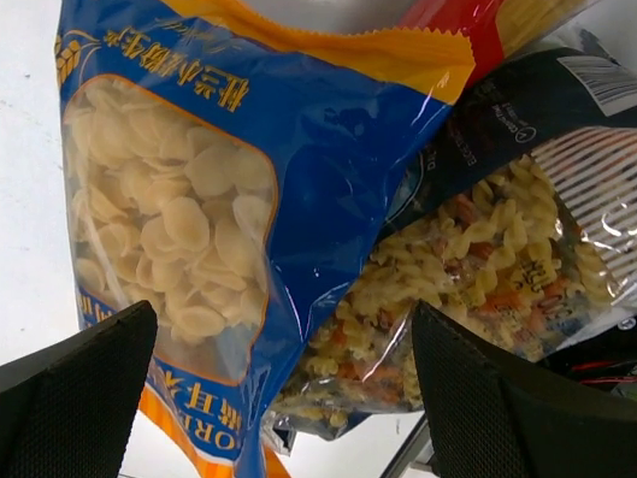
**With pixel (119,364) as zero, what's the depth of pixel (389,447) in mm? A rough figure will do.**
Approximately 248 mm.

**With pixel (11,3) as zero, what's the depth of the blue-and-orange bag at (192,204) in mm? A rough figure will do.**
Approximately -49 mm.

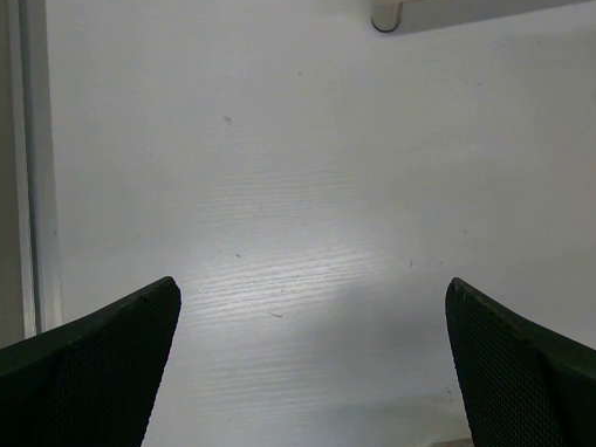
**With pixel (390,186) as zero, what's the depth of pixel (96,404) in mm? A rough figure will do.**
Approximately -275 mm.

